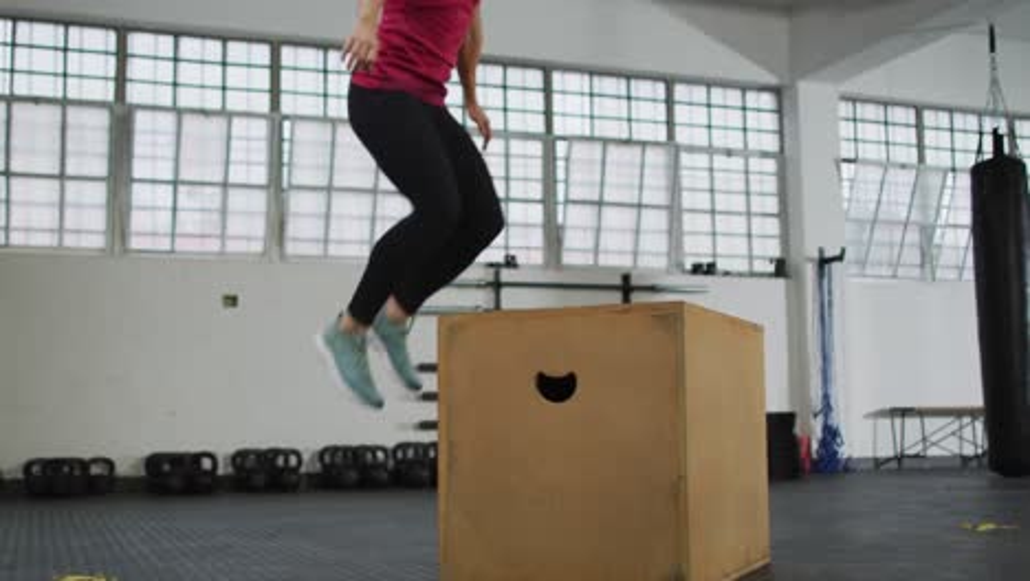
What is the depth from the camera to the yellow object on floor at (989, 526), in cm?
518.0
